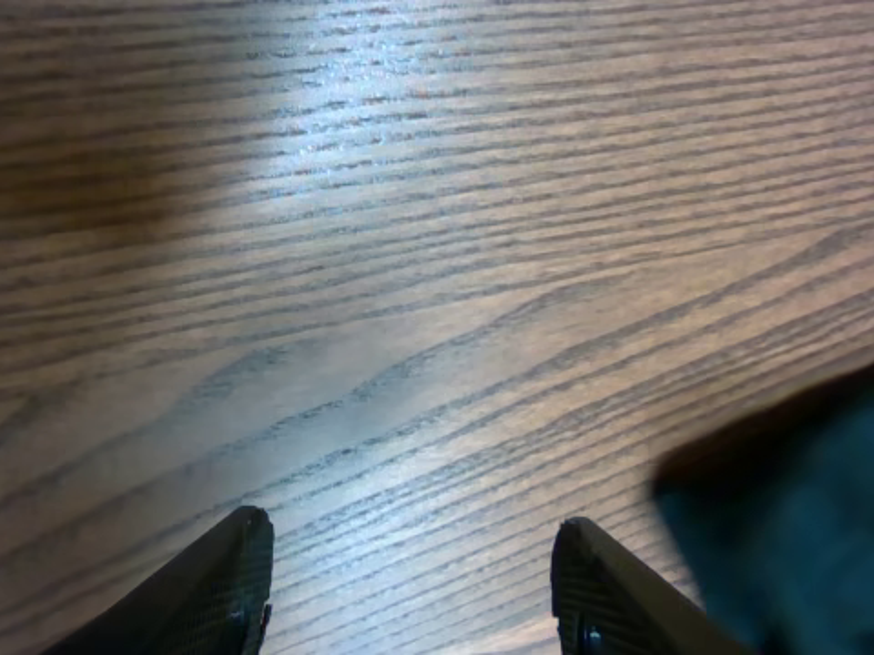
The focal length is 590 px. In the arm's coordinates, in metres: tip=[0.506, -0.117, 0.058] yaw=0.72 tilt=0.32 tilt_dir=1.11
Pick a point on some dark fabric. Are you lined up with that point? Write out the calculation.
Dark fabric: at (838, 546)
Going straight down, the gripper lands at: (341, 381)
Error right in the image ≈ 0.176 m
Error up in the image ≈ -0.080 m
Image right, in the arm's axes = (cos(yaw), sin(yaw)) = (cos(0.72), sin(0.72)) = (0.752, 0.659)
Image up, in the arm's axes = (-sin(yaw), cos(yaw)) = (-0.659, 0.752)
Move = error right * image right + error up * image up = 0.176 * (0.752, 0.659) + (-0.080) * (-0.659, 0.752) = (0.185, 0.056) m
Target = tip + move = (0.506, -0.117) + (0.185, 0.056) = (0.691, -0.061) m
Distance to move = sqrt(0.185^2 + 0.056^2) = 0.193 m
Lined up (within 0.02 m)? 0.193 >= 0.02, so no
